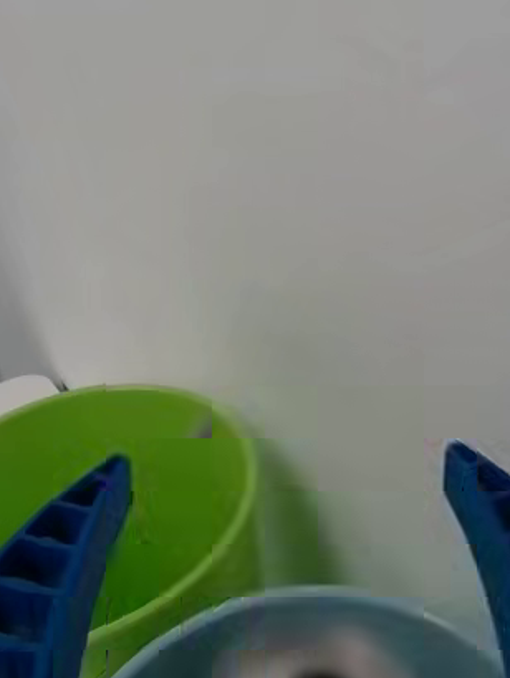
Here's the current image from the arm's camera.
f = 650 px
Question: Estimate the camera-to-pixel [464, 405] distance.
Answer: About 208 mm

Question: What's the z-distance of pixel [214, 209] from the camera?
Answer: About 304 mm

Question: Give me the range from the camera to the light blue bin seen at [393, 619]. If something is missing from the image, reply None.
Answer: About 237 mm

